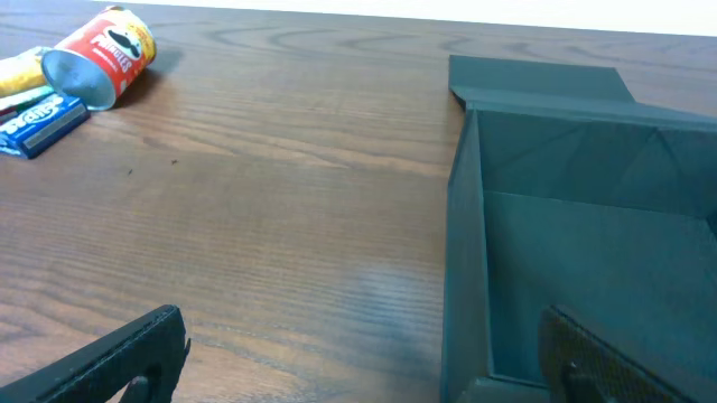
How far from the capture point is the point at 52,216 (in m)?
0.29

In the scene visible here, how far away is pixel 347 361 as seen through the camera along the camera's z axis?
0.701ft

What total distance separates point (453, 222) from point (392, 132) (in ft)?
0.45

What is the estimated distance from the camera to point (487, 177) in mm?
293

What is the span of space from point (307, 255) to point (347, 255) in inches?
1.15

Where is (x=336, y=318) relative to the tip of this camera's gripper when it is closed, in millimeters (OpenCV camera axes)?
(-12, 41, 137)

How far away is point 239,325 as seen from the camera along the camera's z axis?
22.8cm

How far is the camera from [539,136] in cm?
26.0

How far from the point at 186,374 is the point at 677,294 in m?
0.32

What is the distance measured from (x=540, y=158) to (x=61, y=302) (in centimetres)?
35.0

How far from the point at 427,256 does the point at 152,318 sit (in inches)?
7.97

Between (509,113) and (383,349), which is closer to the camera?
(383,349)

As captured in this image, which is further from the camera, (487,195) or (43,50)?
(43,50)

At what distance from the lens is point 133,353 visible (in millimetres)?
79

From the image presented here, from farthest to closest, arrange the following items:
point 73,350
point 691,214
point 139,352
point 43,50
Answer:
point 43,50 → point 691,214 → point 73,350 → point 139,352

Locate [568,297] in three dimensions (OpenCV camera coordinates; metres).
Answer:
(0.142, 0.065, 0.239)

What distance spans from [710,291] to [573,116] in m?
0.15

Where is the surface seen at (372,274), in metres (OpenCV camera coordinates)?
(0.012, 0.052, 0.252)

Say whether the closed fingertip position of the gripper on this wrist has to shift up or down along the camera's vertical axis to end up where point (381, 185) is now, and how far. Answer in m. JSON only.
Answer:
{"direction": "up", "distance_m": 0.047}

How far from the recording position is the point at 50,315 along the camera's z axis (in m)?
0.23

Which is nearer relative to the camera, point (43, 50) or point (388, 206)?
point (388, 206)

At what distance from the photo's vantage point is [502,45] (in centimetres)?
49.3

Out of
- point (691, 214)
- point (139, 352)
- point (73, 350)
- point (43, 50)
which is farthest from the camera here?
point (43, 50)

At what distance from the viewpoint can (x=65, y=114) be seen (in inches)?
13.96

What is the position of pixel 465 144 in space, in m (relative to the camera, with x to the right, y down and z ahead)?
(0.078, -0.039, 0.258)

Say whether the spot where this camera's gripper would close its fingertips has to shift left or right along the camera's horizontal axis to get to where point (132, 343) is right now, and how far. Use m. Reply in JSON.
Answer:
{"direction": "left", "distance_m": 0.048}

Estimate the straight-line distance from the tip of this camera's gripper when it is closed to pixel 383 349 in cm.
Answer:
13.6
